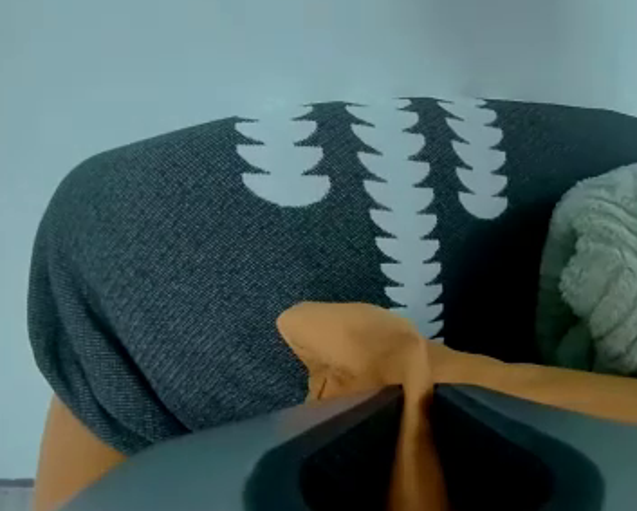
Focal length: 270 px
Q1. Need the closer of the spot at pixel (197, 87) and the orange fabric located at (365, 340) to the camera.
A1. the orange fabric located at (365, 340)

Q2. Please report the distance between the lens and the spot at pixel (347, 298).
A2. 6.8 inches

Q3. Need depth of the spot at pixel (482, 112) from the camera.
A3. 6.2 inches

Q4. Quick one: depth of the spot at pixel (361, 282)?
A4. 6.8 inches

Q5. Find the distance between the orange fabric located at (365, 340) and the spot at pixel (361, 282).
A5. 2.2 inches

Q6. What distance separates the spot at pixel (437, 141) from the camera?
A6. 6.1 inches

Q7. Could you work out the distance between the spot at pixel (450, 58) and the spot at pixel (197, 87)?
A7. 7.2 inches

